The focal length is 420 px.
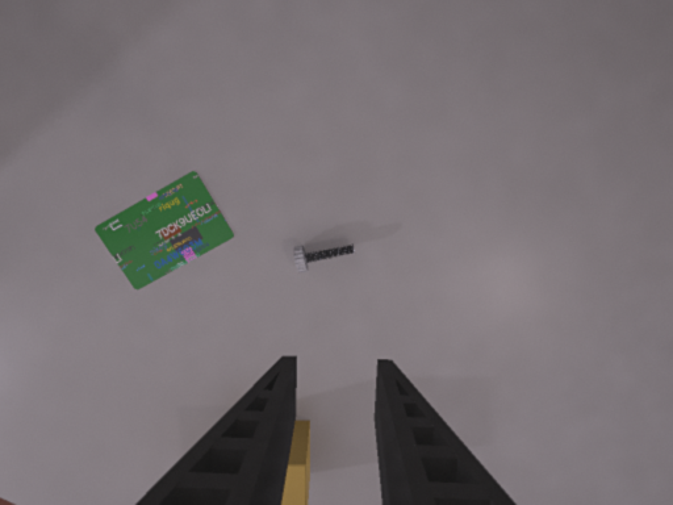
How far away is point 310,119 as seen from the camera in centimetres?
28.4

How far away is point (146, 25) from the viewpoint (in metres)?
0.270

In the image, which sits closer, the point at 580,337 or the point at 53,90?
the point at 53,90

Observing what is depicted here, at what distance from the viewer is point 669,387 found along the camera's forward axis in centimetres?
33.0

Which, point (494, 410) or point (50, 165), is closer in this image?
point (50, 165)

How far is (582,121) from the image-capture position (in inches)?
11.23

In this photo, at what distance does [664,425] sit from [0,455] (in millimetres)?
539

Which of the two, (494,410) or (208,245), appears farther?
(494,410)

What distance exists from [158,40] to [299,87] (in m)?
0.096

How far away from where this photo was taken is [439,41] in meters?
0.274

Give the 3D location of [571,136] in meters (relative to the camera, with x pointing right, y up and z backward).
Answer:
(0.162, 0.080, -0.287)

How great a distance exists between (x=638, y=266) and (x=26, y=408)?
1.580 feet

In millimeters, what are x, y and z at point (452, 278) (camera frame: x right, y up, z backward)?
(86, -19, -309)

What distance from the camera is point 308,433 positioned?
317mm

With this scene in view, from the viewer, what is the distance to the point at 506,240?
30.3cm

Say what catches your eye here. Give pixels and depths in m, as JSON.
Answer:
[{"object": "card", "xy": [164, 230], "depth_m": 0.299}, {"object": "bolt", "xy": [317, 255], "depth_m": 0.291}]

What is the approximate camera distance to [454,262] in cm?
30.6

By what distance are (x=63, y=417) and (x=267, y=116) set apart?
0.285m
